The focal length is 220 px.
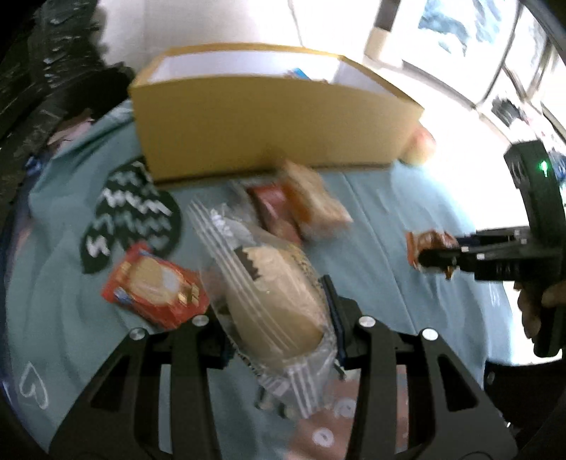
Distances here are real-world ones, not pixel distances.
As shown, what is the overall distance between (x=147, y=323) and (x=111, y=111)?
30.7 cm

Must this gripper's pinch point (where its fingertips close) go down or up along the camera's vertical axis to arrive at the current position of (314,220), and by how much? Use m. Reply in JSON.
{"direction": "up", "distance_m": 0.039}

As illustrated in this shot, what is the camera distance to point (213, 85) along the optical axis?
0.136 m

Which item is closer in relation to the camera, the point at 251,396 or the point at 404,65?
the point at 251,396

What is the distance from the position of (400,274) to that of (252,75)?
23.2cm

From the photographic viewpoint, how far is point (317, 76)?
34.6 cm

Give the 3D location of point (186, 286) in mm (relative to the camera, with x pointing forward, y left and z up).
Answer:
(144, 70, -44)

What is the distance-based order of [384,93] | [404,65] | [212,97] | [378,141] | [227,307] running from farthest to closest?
1. [404,65]
2. [384,93]
3. [378,141]
4. [212,97]
5. [227,307]

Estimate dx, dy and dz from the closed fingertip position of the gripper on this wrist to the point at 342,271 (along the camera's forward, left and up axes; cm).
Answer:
(6.4, -5.6, -0.7)

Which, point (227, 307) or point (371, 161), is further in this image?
point (371, 161)

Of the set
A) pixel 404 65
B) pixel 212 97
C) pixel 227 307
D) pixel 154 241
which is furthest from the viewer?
pixel 404 65

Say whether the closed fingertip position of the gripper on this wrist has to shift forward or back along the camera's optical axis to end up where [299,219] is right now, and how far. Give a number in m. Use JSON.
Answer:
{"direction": "forward", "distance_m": 0.051}

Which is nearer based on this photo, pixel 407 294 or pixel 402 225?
pixel 407 294

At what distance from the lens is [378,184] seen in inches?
10.94

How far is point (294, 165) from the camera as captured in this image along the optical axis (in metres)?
0.209

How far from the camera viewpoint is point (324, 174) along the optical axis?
26.7 centimetres

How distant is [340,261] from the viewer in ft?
0.657

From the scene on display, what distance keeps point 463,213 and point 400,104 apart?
0.787ft

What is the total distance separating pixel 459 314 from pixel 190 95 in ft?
1.157

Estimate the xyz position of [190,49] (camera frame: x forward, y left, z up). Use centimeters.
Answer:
(24.2, 14.8, 28.6)

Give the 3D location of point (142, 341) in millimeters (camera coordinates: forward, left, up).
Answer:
(59, 51, -42)

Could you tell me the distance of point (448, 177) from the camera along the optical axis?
366mm

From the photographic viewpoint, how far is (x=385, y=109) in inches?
7.68

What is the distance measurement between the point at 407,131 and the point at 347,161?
9.6 centimetres

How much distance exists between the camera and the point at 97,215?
0.161 meters

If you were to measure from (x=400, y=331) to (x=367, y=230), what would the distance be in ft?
0.374

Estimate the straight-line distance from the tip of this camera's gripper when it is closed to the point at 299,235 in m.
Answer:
0.060
